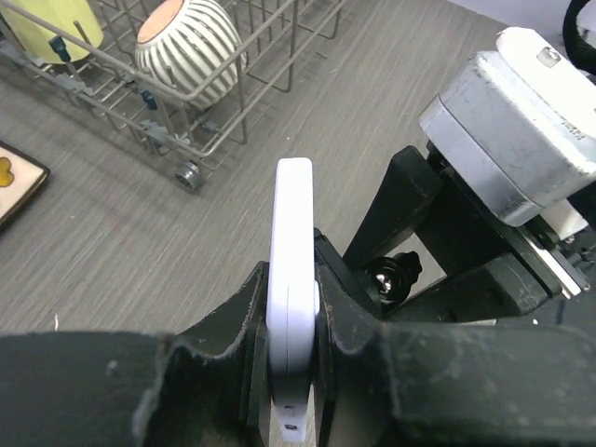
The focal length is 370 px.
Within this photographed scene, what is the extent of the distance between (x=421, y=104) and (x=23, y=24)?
45.4 centimetres

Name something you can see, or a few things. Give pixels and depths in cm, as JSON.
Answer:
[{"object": "phone", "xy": [291, 270], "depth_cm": 10.5}]

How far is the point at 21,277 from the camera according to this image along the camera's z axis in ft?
1.138

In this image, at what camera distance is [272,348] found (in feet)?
0.318

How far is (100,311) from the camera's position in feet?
1.117

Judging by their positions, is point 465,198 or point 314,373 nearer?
point 314,373

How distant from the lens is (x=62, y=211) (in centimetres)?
37.7

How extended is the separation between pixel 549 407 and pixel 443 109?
8.4 cm

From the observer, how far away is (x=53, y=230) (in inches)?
14.51

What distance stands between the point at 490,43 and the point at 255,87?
36.5 centimetres

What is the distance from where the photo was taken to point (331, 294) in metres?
0.104

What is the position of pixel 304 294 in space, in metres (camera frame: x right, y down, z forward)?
(0.002, 0.019, 0.102)

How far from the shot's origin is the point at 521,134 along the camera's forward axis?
85mm

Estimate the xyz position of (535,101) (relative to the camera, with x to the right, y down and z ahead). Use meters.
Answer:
(0.054, -0.029, 0.083)

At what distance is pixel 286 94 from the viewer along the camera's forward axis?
46.9 cm

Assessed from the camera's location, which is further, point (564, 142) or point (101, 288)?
point (101, 288)

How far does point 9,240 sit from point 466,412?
44.7 cm
